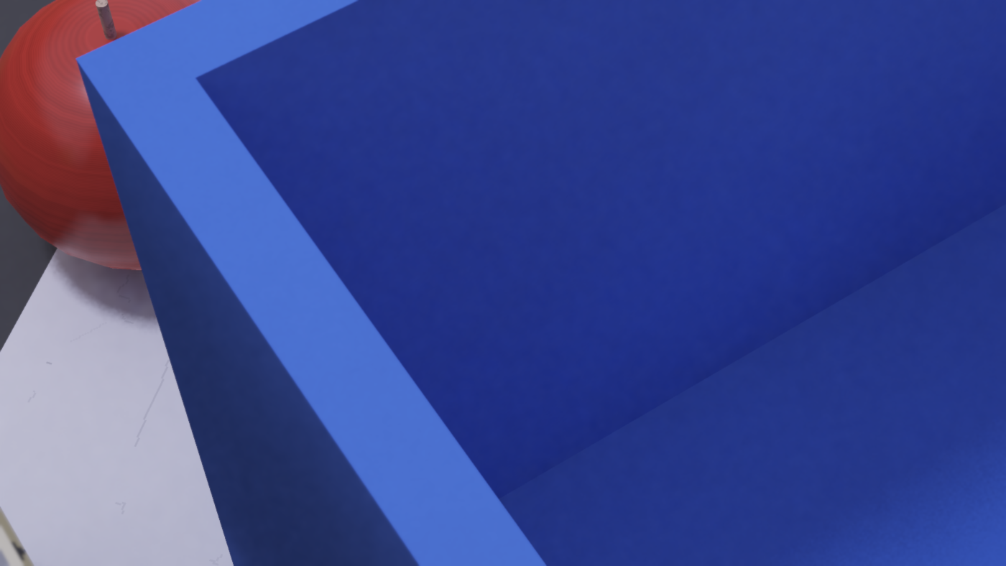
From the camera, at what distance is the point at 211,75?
246 millimetres

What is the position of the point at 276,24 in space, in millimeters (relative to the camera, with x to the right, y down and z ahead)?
(-30, -35, 249)

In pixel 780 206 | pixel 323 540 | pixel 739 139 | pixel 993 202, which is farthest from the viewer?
pixel 993 202

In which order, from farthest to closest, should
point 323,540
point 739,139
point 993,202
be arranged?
point 993,202 > point 739,139 > point 323,540

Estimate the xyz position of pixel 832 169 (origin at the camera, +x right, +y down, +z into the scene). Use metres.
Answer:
(0.065, -0.023, 0.371)

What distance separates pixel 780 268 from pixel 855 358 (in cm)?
3.6

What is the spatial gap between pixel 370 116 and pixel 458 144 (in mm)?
22

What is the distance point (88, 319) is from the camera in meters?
0.43

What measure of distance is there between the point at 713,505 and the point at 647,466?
16 mm

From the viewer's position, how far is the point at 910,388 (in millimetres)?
410

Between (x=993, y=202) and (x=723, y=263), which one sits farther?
(x=993, y=202)

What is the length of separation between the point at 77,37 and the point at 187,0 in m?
0.03

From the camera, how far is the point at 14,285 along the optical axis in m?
0.43

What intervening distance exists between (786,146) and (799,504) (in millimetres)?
84

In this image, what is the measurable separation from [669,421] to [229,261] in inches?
7.63

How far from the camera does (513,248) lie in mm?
323

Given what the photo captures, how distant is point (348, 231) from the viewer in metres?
0.29

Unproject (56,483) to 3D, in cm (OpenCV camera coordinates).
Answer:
(-9.6, 4.3, 40.3)

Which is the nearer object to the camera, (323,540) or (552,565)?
(323,540)

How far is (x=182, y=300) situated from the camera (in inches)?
10.47

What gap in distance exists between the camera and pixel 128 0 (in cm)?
40.1

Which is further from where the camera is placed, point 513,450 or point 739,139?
point 513,450

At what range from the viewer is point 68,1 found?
405mm
